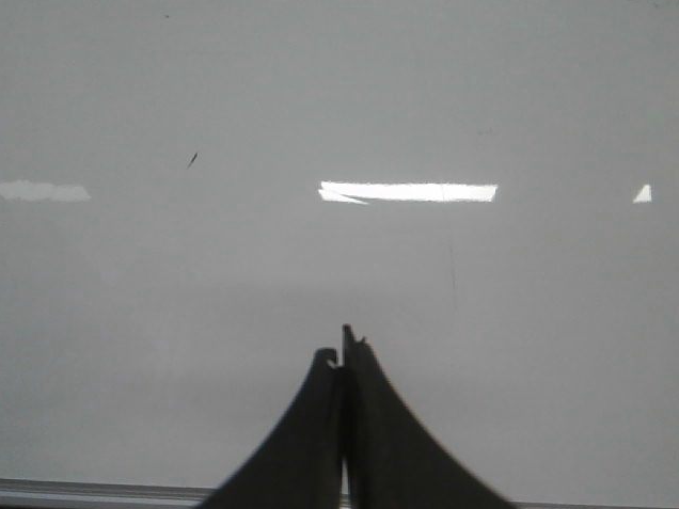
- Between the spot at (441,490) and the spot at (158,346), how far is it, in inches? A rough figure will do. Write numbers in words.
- Thirteen inches
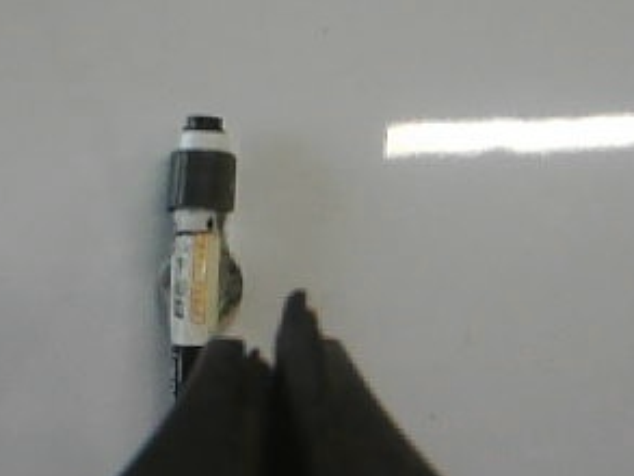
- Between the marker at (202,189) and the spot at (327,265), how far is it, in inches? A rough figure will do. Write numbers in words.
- Three inches
